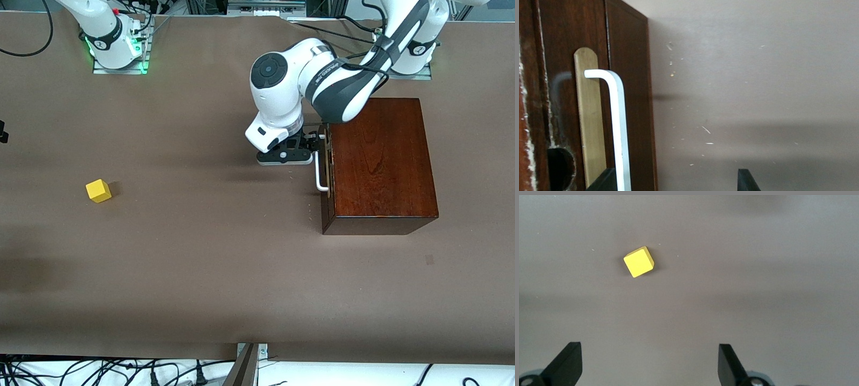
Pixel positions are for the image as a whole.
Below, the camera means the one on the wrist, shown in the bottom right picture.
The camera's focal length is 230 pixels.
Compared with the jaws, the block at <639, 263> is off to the left.
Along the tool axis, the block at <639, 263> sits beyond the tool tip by 342 millimeters.
